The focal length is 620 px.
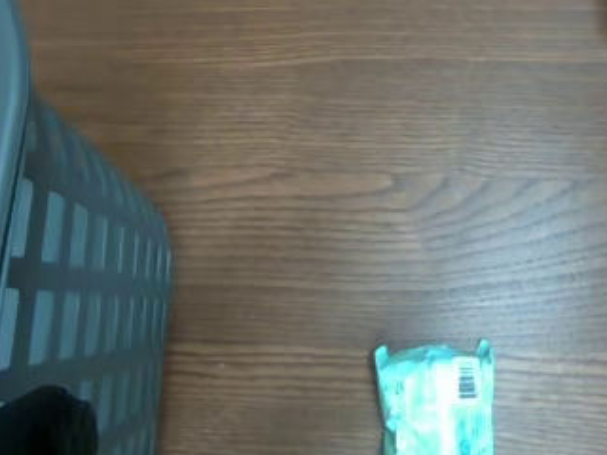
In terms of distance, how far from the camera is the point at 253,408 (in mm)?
424

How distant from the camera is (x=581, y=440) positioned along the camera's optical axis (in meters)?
0.391

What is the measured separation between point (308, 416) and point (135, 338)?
0.440 feet

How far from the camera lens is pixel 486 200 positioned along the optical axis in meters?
0.422

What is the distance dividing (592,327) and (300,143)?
0.240 m

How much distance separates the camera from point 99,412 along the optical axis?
293 millimetres

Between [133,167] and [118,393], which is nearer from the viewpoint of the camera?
[118,393]

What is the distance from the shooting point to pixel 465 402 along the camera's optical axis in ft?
1.260

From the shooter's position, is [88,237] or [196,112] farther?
[196,112]

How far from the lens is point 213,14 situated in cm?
47.1

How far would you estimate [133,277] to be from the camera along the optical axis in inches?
13.32

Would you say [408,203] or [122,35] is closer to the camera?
[408,203]

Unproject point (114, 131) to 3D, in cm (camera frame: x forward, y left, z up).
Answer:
(46.7, 13.6, 7.0)

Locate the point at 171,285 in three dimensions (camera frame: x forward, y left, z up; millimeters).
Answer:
(431, 87, -39)

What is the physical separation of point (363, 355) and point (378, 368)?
20 mm

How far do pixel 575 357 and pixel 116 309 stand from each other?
290mm

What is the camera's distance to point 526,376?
402 millimetres

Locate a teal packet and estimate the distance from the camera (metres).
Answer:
(437, 452), 0.380 metres
